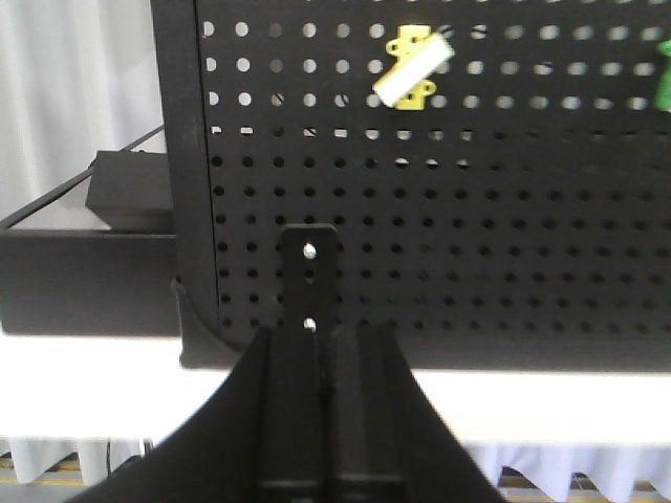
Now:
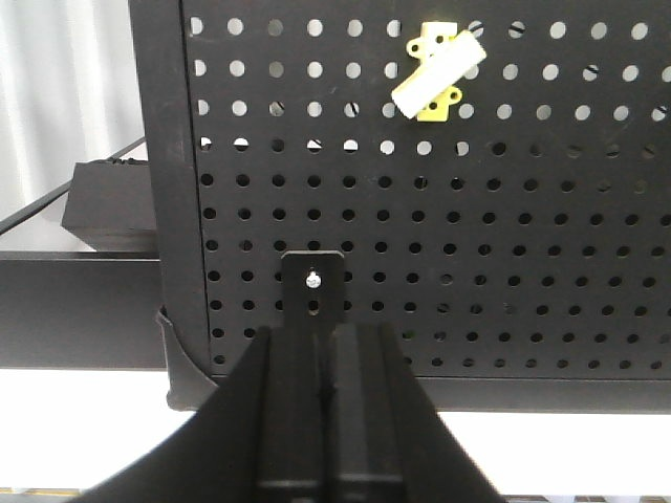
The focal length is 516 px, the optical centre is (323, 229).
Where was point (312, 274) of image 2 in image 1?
[309, 245]
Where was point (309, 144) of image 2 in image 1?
[305, 130]
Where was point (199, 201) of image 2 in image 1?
[210, 180]
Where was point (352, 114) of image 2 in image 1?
[342, 104]
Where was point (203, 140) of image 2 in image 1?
[213, 128]
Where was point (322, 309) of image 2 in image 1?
[317, 277]
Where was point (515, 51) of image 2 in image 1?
[479, 50]
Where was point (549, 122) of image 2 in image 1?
[510, 110]
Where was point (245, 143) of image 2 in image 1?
[250, 129]
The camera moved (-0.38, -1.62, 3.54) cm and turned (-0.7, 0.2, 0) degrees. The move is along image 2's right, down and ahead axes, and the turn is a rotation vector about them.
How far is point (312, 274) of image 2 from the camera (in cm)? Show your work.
Same point in image 1: (309, 245)
Lens distortion: small
Corrected for the turn = (309, 245) rotated by (0.7, -0.2, 0) degrees = (307, 239)
Shift in y = 239 − 274 = -35 px
Pixels from centre = 239 − 229 = 10 px
Depth = (focal length × move down − pixels from centre × move ahead) / shift = (516 × (-1.62) − 10 × 3.54) / (-35) = (-835.92 − 35.4) / (-35) = -871.32 / (-35) = 24.9 cm
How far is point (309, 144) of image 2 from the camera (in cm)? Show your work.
Same point in image 1: (305, 130)
Lens distortion: small
Corrected for the turn = (305, 130) rotated by (0.7, -0.2, 0) degrees = (303, 123)
Shift in y = 123 − 144 = -21 px
Pixels from centre = 123 − 229 = -106 px
Depth = (focal length × move down − pixels from centre × move ahead) / shift = (516 × (-1.62) − (-106) × 3.54) / (-21) = (-835.92 − (-375.24)) / (-21) = -460.68 / (-21) = 21.9 cm
